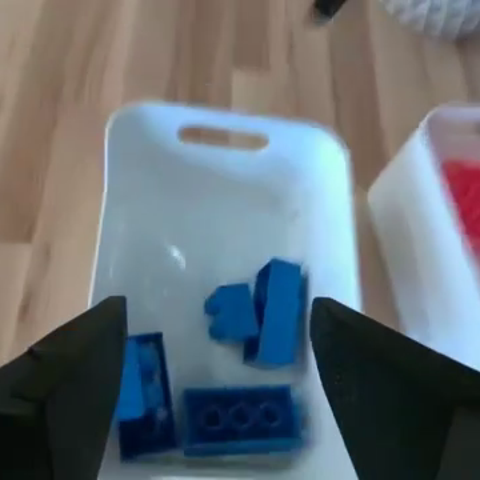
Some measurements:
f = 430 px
Relative to the camera, the blue block seen at x=242, y=420 sits at a depth of 0.247 m.
Along its longest axis, the blue block seen at x=242, y=420 measures 0.068 m.
